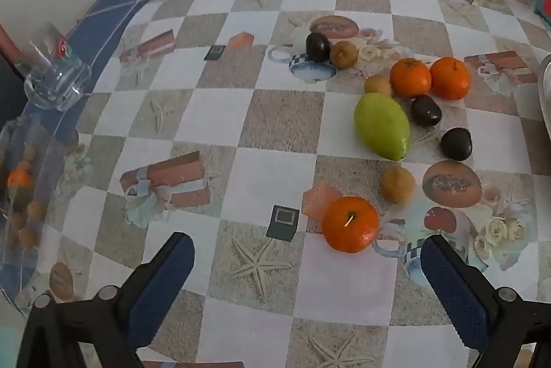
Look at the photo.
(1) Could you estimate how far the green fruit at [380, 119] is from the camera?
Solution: The camera is separated from the green fruit at [380, 119] by 18.4 centimetres.
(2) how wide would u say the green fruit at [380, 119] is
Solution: To fit around the green fruit at [380, 119], the fingers should spread 4.4 centimetres.
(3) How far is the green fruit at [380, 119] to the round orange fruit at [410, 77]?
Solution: The distance from the green fruit at [380, 119] to the round orange fruit at [410, 77] is 5.5 centimetres.
